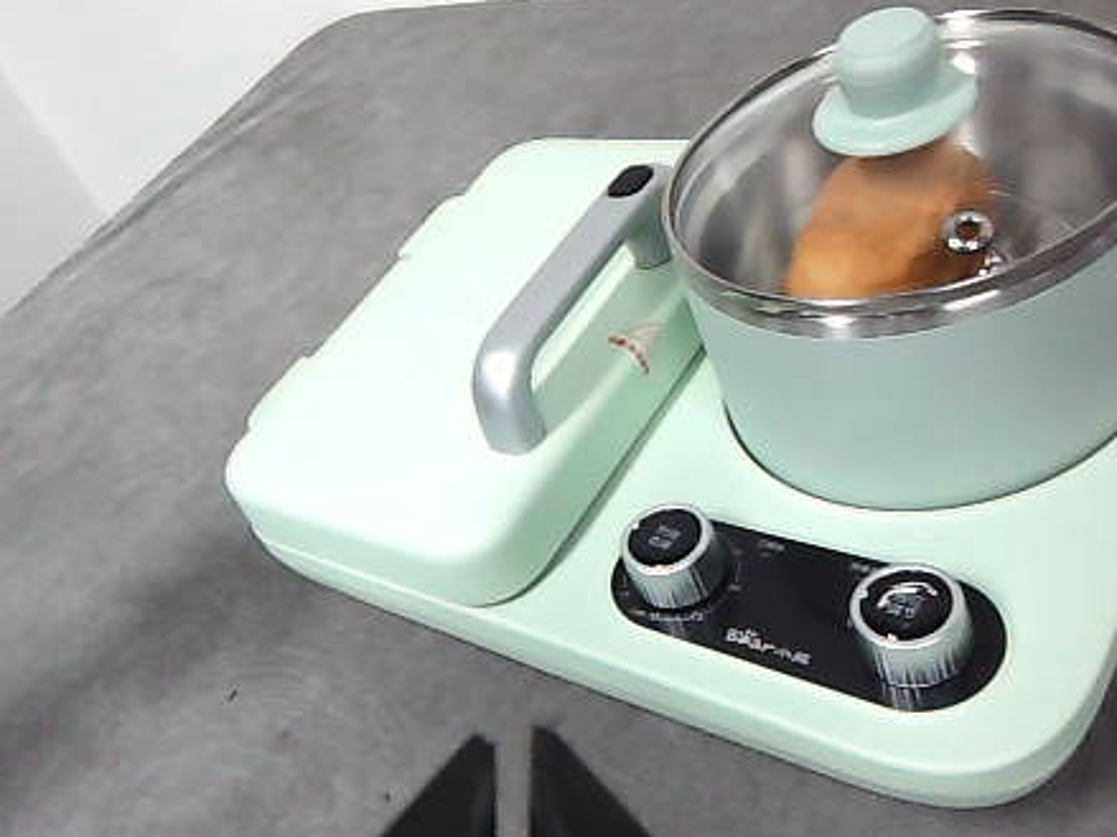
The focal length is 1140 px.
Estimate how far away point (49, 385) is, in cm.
80.6
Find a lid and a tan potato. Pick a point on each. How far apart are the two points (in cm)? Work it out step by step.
Lid: pixel (1054, 100), depth ≈ 36.9 cm
Tan potato: pixel (874, 235), depth ≈ 36.4 cm
Difference in the image plane ≈ 7.3 cm
Depth difference = 36.9 - 36.4 = 0.5 cm
Total distance = sqrt(difference in the image plane^2 + depth difference^2) = sqrt(7.3^2 + 0.5^2) = 7.3 cm
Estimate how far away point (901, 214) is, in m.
0.363
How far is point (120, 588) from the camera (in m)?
0.621
